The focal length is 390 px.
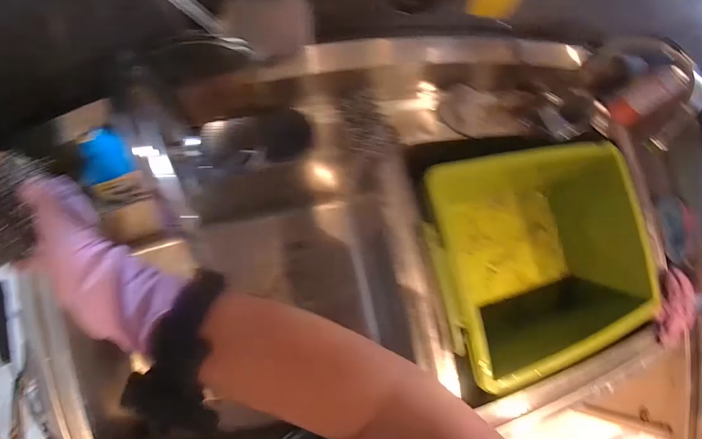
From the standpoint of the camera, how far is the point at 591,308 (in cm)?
77.5

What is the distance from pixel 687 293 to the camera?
0.55 m

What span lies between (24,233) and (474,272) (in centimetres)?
78.6

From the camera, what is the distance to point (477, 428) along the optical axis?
18.5 centimetres

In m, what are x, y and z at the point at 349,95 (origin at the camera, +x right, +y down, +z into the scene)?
(0.000, -0.185, 0.560)

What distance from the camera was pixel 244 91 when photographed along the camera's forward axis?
17.07 inches

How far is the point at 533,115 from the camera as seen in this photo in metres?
0.64

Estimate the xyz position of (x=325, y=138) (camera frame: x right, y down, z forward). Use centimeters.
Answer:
(-3.6, -12.0, 56.7)

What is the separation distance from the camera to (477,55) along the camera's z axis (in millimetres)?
551

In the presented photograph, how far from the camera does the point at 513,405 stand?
0.50m

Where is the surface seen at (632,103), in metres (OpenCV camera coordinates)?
(0.563, -0.259, 0.610)

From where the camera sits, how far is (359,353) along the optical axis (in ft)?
0.68

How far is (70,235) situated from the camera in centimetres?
22.6
